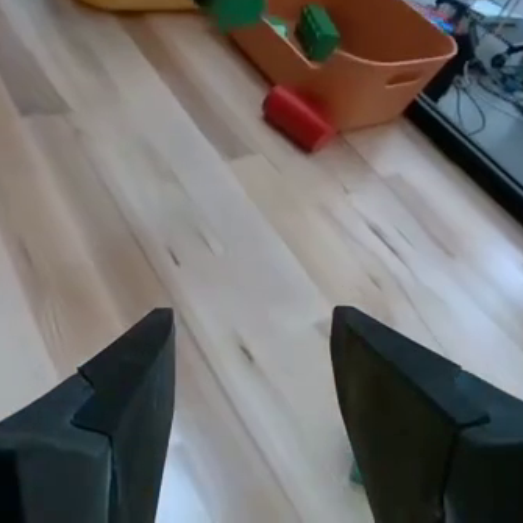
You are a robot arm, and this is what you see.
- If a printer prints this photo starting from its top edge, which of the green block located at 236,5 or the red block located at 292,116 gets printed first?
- The green block.
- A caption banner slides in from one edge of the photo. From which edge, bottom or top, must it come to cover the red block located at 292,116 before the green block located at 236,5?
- Bottom.
